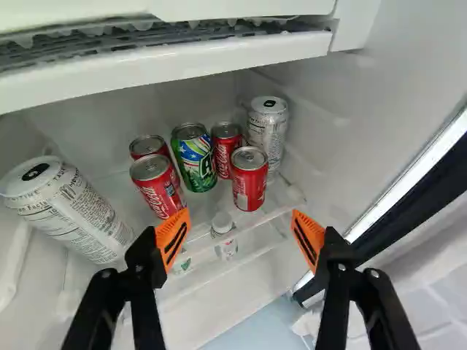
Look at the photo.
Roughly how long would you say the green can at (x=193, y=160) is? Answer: Roughly 12.0 cm at its longest.
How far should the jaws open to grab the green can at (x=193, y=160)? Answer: It measures about 5.6 cm.
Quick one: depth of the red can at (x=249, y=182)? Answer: Depth: 25.5 cm.
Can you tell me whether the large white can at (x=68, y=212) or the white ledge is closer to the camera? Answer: The white ledge, I think.
